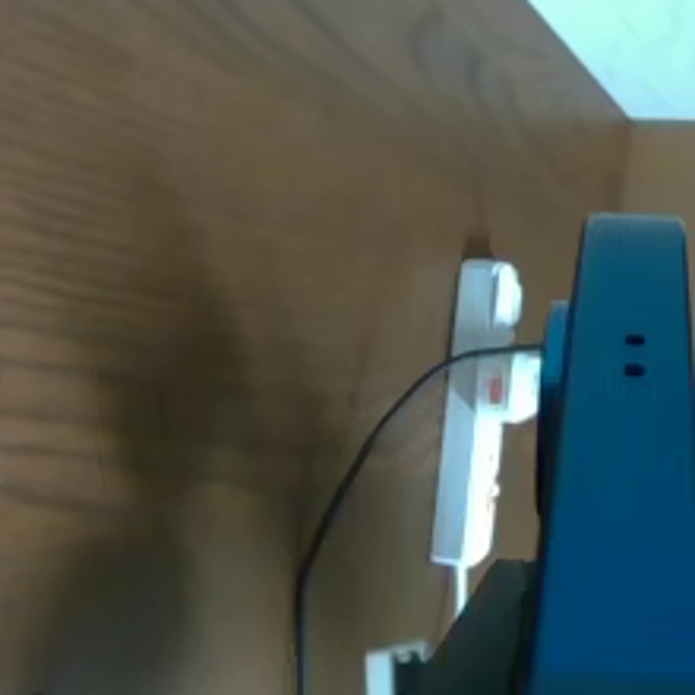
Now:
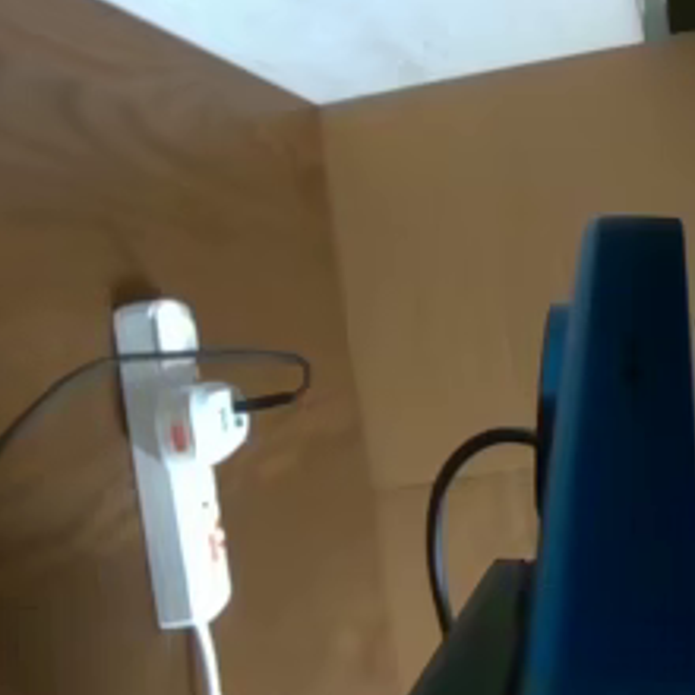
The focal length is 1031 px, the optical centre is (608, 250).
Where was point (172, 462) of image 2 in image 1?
[481, 411]
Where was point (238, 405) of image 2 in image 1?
[546, 376]
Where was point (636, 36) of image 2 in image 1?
out of view
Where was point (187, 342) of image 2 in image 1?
[513, 306]
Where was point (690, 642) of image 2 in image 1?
on the gripper
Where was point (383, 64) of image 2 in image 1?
out of view
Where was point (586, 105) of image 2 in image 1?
out of view
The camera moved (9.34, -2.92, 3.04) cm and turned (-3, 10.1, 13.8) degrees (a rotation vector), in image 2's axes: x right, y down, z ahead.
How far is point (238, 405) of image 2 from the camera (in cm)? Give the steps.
In image 1: (546, 376)
Lens distortion: small
With the camera's turn undone = (546, 376) rotated by (3, -10.1, -13.8) degrees = (389, 358)
Disparity in x = 389 - 238 = 151 px
Pixels from centre = 389 - 608 = -219 px
Depth = (focal length * move right - pixels from centre * move ahead) / disparity = (1031 * 9.34 - (-219) * 3.04) / 151 = (9629.54 - (-665.76)) / 151 = 10295.3 / 151 = 68.2 cm
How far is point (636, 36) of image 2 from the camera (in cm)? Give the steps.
In image 1: out of view, so can't triangulate
Depth by eye: about 100.9 cm
